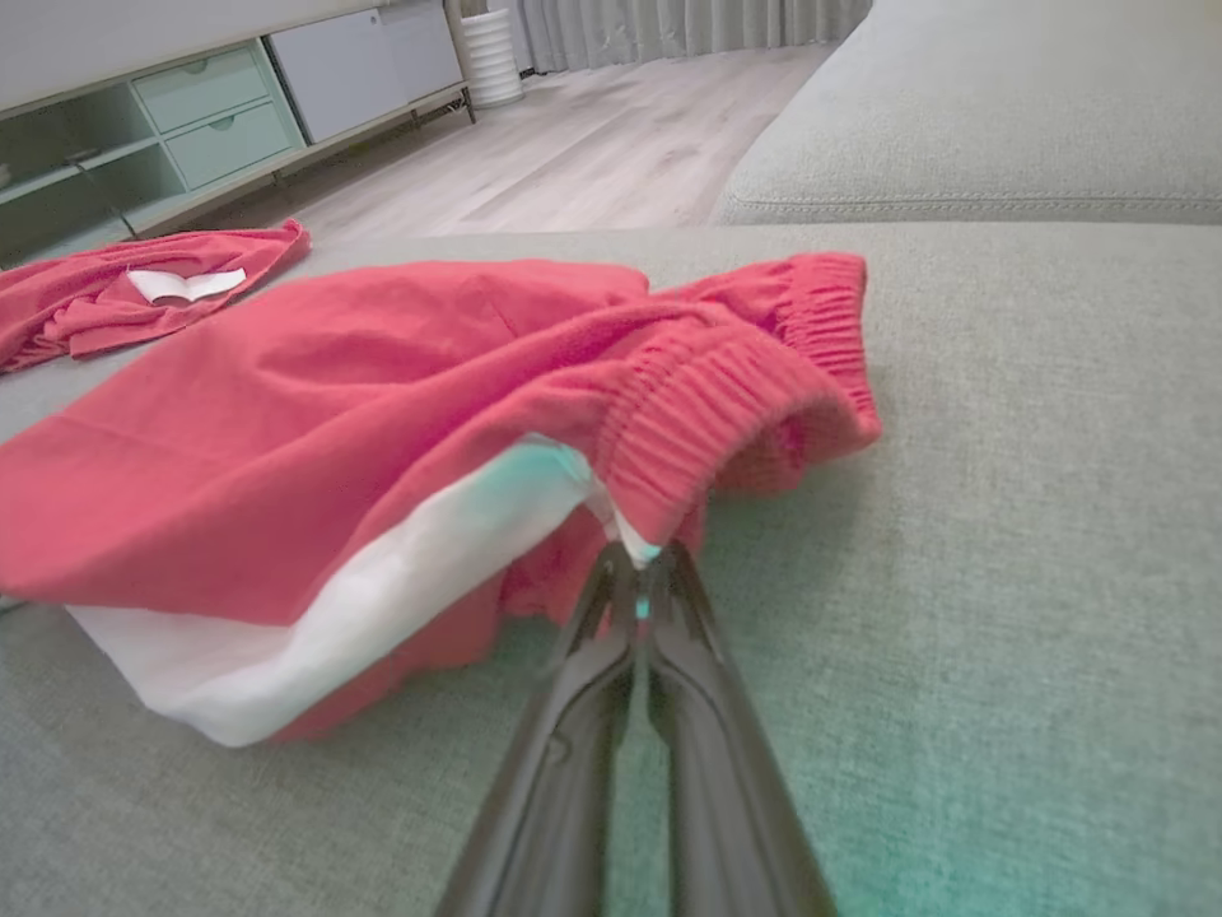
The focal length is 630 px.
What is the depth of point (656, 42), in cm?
326.2
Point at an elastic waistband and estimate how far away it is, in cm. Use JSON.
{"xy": [710, 422], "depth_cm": 10.2}
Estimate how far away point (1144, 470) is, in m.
0.151
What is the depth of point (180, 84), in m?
1.684
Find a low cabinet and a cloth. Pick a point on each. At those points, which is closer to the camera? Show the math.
Low cabinet: at (136, 126), depth ≈ 163.8 cm
Cloth: at (265, 432), depth ≈ 15.7 cm
Depths: 15.7 < 163.8
Answer: cloth
